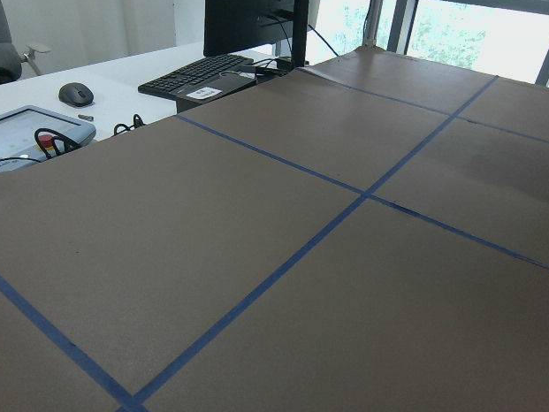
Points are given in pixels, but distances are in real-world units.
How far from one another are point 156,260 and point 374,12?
107.0cm

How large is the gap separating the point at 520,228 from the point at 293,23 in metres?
0.790

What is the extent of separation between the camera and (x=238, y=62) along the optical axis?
4.185 feet

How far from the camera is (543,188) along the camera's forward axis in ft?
2.049

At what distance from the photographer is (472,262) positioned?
18.70 inches

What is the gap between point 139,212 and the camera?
0.515 meters

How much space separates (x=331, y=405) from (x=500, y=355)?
0.554 ft

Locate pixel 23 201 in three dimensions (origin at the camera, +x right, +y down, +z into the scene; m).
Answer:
(-0.319, -0.006, 0.519)

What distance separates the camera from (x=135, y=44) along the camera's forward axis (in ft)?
7.262

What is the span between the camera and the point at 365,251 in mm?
478

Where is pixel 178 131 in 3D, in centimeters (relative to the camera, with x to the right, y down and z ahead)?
(-16.7, -13.0, 71.2)

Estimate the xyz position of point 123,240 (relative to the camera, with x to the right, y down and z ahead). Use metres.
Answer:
(-0.173, 0.040, 0.468)

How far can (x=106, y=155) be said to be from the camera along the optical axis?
2.060 ft

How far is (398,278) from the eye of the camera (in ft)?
1.461

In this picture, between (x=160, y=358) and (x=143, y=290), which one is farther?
(x=143, y=290)

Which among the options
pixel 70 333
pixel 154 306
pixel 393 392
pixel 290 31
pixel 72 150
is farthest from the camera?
pixel 290 31

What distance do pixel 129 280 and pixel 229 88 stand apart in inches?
26.57

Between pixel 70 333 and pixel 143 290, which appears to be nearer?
pixel 70 333

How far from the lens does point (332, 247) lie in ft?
1.577

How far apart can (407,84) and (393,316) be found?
754mm

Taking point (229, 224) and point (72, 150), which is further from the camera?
point (72, 150)

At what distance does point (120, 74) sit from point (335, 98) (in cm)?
66.8

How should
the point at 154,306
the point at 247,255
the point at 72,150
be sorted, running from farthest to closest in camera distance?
the point at 72,150, the point at 247,255, the point at 154,306
